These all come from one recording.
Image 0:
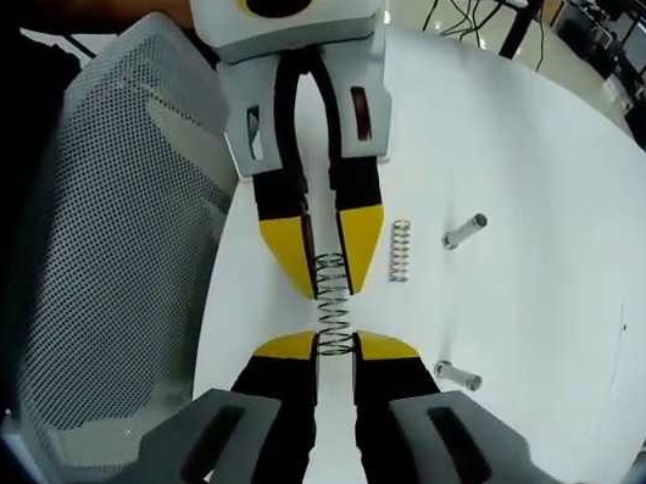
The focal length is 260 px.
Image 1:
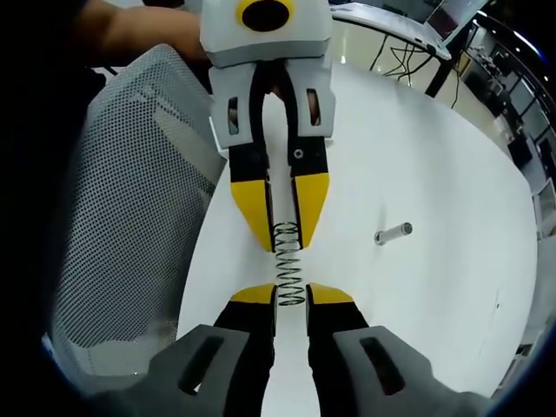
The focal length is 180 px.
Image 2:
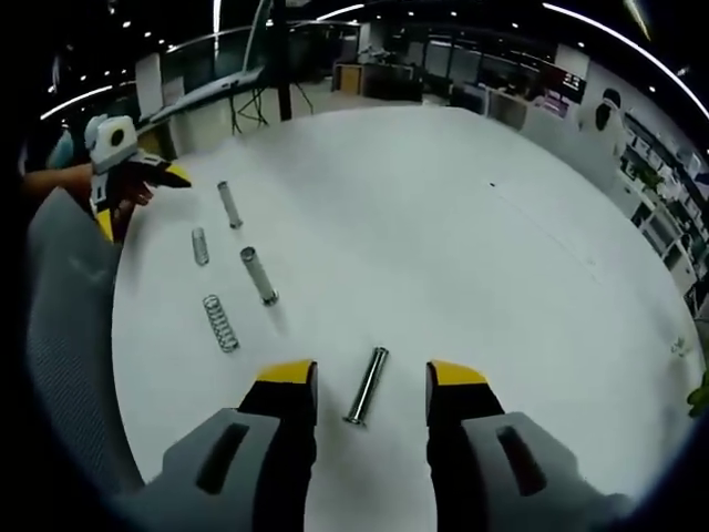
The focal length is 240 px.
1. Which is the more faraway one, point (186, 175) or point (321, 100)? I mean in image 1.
point (186, 175)
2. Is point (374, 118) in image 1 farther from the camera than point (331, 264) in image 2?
yep
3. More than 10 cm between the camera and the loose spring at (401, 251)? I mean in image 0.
yep
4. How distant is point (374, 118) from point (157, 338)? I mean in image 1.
46.6 cm
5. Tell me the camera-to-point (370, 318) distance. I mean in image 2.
18.0 cm
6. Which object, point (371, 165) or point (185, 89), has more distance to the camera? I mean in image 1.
point (371, 165)
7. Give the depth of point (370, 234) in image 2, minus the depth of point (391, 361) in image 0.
16.2 cm
